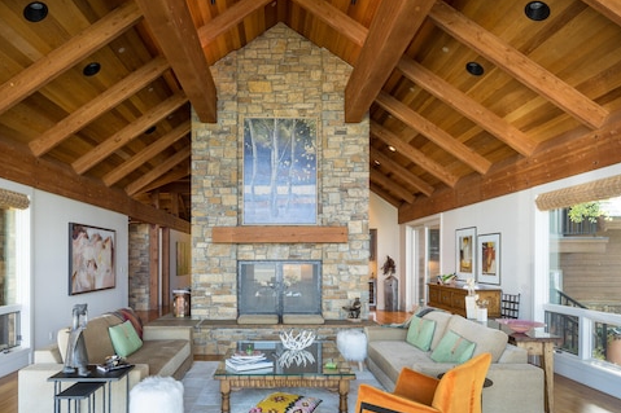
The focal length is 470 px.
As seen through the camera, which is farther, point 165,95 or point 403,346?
point 165,95

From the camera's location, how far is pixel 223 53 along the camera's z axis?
25.0 ft

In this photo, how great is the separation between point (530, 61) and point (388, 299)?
26.8ft

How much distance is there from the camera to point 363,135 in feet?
25.9

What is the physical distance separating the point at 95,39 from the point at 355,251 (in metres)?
4.91

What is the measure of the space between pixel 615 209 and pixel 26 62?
6528 millimetres

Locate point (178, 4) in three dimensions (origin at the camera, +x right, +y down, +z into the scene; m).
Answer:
(-1.19, -1.81, 4.15)

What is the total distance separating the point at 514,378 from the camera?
12.7 ft

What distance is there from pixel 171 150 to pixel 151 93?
2.93 metres

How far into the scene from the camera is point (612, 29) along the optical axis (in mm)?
4208

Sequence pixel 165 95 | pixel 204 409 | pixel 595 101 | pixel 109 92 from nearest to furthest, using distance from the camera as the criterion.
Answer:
pixel 204 409 → pixel 595 101 → pixel 109 92 → pixel 165 95

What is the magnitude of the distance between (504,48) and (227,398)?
4.46 metres

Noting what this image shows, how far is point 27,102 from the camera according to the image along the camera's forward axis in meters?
5.33

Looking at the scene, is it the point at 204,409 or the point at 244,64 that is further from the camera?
the point at 244,64

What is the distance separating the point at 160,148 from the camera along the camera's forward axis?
27.8 feet

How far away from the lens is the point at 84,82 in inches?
223

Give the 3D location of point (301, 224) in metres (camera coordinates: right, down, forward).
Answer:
(-0.16, 0.30, 7.65)

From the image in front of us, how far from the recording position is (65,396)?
293 centimetres

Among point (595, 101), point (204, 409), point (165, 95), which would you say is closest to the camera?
point (204, 409)

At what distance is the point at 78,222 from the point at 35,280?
1542 millimetres

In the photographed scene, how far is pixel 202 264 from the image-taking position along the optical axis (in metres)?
7.49

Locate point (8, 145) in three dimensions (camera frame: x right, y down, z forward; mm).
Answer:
(-3783, -763, 5596)

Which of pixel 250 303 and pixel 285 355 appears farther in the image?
pixel 250 303
